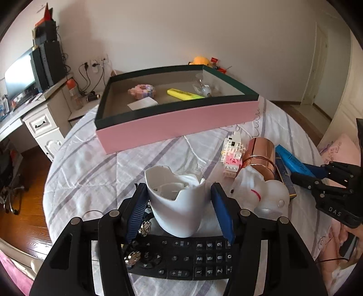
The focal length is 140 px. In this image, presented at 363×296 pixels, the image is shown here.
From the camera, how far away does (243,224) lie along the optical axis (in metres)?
0.07

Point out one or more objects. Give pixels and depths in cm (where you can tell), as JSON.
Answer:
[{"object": "pink block ring", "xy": [141, 90]}, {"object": "white cut-out cup", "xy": [176, 205], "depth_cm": 9.4}, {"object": "yellow highlighter", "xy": [184, 95], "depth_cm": 28.3}, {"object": "black remote", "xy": [193, 257], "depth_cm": 9.1}, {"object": "block toy", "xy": [232, 152], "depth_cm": 14.9}, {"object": "copper cylinder", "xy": [260, 152], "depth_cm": 14.0}]

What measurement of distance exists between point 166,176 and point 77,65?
1359 mm

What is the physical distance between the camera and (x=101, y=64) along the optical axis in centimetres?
91.6

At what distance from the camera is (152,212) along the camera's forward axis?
12.3cm

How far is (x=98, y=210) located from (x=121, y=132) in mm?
104

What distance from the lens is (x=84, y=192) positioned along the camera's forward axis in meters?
0.14

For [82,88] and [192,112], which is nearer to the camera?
[192,112]

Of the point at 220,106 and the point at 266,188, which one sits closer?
the point at 266,188

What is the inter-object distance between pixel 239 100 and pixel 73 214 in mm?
291

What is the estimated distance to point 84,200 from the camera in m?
0.14

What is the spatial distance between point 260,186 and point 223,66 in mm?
1544

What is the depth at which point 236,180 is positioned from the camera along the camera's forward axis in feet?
0.42

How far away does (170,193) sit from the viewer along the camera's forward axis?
4.24 inches

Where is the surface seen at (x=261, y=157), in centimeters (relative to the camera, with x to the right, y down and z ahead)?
(9.3, 0.9, 13.5)

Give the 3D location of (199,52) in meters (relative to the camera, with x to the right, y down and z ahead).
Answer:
(0.211, -0.932, 1.104)

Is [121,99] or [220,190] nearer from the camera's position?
[220,190]

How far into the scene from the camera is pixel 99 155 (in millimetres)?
186
